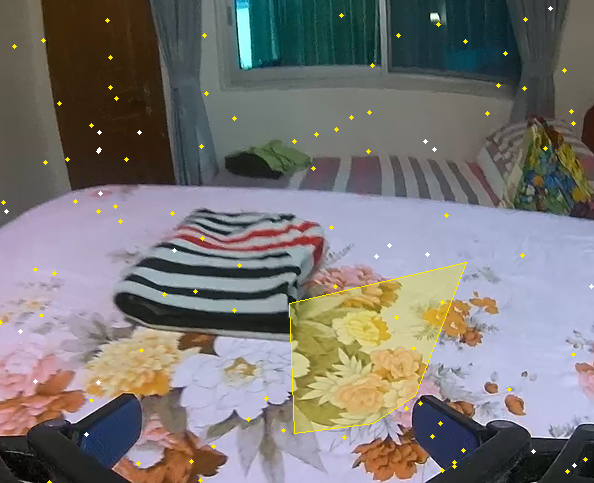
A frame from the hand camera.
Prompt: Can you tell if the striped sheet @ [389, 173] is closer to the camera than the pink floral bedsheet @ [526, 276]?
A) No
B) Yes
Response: A

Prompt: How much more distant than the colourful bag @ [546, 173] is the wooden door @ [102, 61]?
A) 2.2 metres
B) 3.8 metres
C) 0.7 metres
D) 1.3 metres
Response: C

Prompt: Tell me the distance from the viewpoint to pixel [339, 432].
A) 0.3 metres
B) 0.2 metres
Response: A

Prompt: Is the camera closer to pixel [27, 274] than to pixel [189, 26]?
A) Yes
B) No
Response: A

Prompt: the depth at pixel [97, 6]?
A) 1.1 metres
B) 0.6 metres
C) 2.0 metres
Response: C

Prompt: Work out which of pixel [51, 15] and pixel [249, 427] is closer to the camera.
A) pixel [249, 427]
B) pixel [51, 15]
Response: A

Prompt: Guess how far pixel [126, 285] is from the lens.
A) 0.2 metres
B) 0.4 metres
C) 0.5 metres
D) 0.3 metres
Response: C

